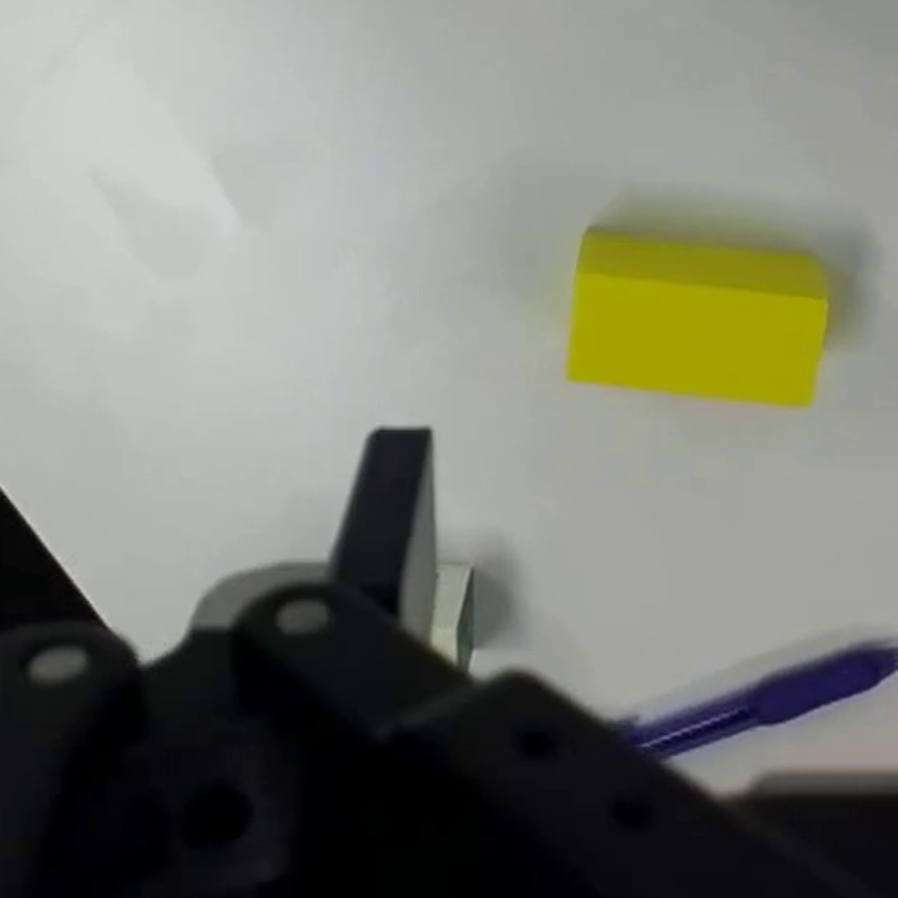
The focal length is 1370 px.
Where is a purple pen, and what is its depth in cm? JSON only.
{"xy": [835, 678], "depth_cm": 38.3}
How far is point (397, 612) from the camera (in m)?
0.12
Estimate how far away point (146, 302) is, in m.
0.36
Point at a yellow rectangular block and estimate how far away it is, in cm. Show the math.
Pixel: (695, 313)
Edge pixels: (572, 305), (823, 332)
Apparent size = sqrt((823 - 572)**2 + (332 - 305)**2) = 252 px
Physical size ~ 5.9 cm
Distance from the camera = focal length * physical size / apparent size = 1370 * 5.9 / 252 = 32.1 cm
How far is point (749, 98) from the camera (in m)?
0.33
